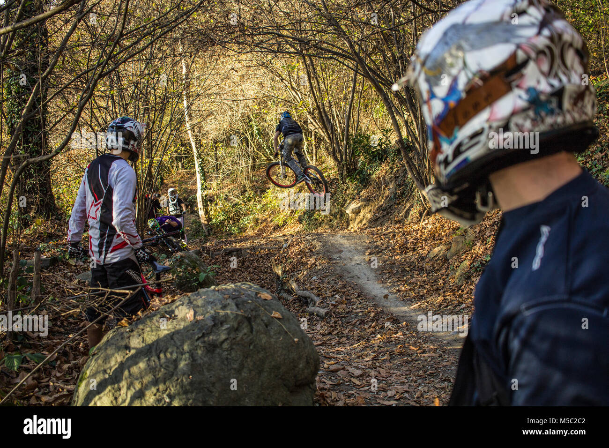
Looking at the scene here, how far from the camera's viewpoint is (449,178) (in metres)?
1.01

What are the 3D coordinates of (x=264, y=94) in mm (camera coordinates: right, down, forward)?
(-1910, -6228, 20344)

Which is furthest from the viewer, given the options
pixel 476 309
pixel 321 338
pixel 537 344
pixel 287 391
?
pixel 321 338

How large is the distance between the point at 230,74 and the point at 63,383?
1720cm

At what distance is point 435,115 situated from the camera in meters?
1.02

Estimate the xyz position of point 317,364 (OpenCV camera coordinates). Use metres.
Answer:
(0.11, 1.18, 3.55)

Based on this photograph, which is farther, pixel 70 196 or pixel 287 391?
pixel 70 196

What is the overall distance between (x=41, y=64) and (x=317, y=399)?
6.59 metres

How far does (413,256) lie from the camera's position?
1125 centimetres

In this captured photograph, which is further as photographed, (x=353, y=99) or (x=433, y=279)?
(x=353, y=99)

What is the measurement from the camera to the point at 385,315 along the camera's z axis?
7.98 m

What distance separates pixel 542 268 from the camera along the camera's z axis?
0.76 metres

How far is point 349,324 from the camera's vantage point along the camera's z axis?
26.1 feet

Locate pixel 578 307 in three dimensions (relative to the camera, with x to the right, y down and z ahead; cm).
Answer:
(46, 14, 71)

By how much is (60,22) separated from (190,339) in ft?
29.2

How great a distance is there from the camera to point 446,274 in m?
9.54

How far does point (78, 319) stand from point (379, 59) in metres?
12.4

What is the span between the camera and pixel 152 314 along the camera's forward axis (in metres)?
3.20

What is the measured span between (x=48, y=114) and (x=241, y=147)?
15494 mm

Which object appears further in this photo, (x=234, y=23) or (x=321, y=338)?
(x=234, y=23)

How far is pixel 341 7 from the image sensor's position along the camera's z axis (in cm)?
1036

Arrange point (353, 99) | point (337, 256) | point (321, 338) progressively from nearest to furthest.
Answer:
point (321, 338) → point (337, 256) → point (353, 99)

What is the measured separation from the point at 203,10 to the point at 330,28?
412cm
